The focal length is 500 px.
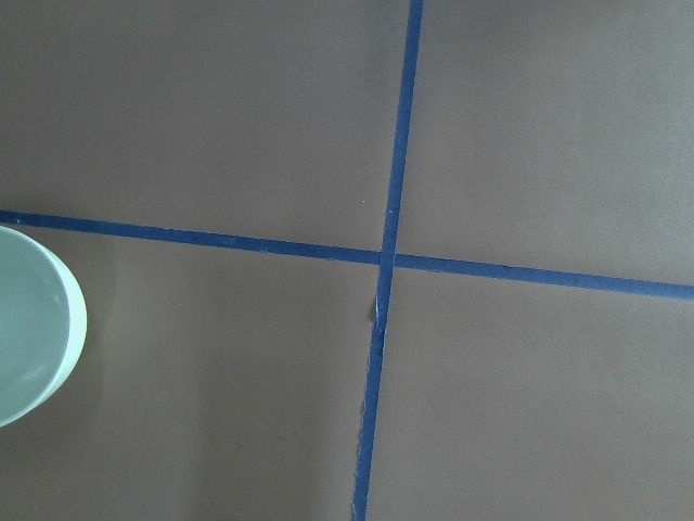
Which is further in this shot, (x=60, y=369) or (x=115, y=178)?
(x=115, y=178)

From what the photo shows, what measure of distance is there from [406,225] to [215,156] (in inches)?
6.16

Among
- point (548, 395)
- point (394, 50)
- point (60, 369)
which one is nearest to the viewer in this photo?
point (60, 369)

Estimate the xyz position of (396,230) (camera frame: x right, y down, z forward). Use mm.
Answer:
(36, -21, 377)

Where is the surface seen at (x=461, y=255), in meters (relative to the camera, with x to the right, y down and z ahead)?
(0.084, -0.002, 0.373)

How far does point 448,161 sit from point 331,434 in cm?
22.1

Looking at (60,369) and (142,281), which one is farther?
(142,281)

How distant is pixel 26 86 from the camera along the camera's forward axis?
1.315ft

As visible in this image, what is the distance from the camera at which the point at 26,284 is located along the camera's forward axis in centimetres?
37.8

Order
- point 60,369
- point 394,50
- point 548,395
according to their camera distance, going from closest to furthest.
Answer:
point 60,369
point 548,395
point 394,50

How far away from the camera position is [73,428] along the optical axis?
375 millimetres

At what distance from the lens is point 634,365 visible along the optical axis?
1.182 ft

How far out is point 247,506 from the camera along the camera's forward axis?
1.193 feet

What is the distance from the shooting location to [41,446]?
1.230 ft

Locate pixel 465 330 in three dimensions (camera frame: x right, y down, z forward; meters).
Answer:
(0.086, 0.052, 0.368)

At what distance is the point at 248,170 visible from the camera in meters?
0.386

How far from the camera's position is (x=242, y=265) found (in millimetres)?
380

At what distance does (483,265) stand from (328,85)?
18.2 cm

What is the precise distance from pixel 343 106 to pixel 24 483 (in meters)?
0.372

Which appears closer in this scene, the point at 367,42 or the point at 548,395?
the point at 548,395

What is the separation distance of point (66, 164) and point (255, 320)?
195 millimetres

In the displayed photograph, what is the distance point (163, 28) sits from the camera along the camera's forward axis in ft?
1.311

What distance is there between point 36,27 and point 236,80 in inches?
6.83
